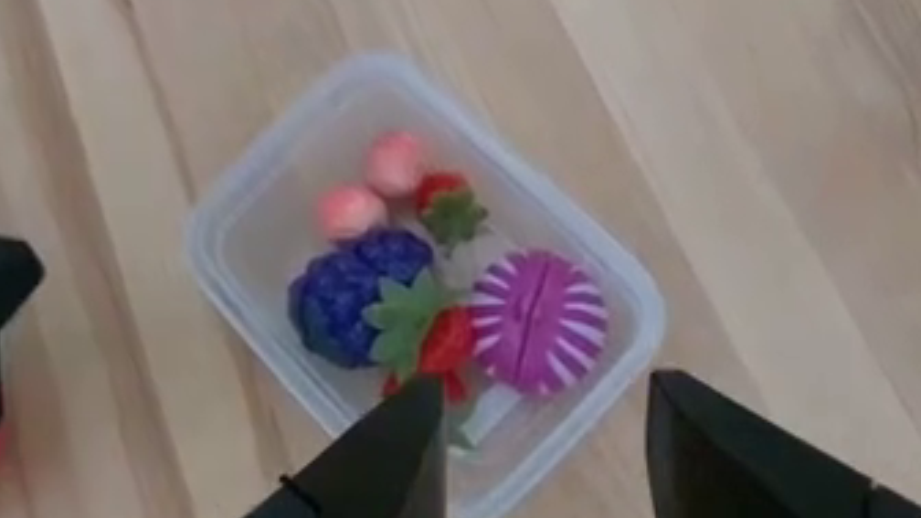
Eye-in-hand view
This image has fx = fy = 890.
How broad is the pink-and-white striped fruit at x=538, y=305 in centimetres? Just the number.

5.1

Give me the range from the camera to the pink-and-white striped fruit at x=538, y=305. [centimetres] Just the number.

32.8

